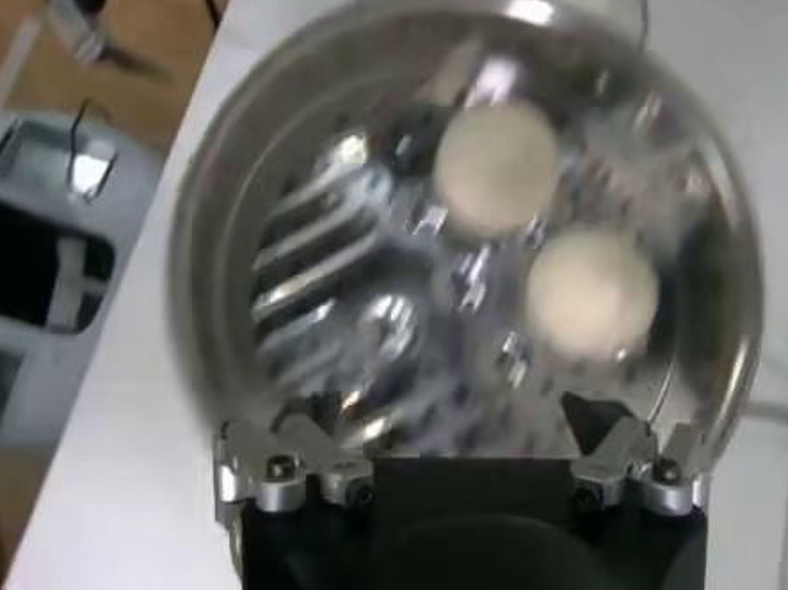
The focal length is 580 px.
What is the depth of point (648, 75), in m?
0.315
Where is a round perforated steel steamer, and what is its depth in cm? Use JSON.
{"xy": [345, 302], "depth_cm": 34.8}
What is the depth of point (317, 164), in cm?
36.1
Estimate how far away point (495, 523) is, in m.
0.138
